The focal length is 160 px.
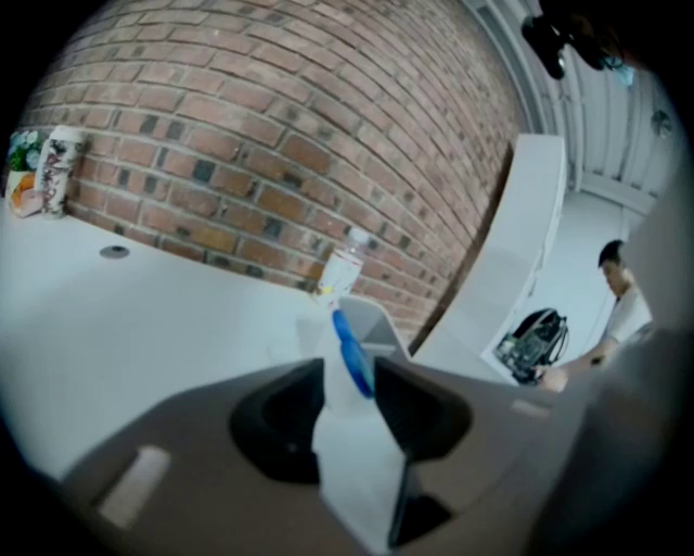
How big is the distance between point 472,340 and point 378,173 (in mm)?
694

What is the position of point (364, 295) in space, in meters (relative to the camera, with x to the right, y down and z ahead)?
(0.053, 0.055, 0.507)

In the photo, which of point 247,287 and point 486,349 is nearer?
point 247,287

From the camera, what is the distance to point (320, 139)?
276mm

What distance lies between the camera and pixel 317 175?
1.012ft

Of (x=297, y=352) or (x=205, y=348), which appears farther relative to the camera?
(x=297, y=352)

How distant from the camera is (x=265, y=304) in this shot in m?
0.264

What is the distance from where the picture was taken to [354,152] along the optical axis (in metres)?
0.314

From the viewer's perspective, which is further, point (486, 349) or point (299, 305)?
point (486, 349)

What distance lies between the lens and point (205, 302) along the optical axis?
19.3 cm

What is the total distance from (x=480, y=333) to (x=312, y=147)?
814 millimetres

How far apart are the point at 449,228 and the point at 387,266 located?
31.0cm

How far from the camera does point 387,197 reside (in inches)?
15.55

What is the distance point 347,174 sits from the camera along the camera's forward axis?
1.089 ft

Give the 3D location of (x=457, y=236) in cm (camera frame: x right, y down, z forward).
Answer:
(44.8, -17.3, 58.8)

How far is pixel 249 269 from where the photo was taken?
0.332m

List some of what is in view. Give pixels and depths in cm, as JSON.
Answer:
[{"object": "blue handle", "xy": [352, 348], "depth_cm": 10.3}, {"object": "container", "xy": [380, 320], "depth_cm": 23.9}]

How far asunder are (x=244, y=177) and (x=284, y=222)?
120mm
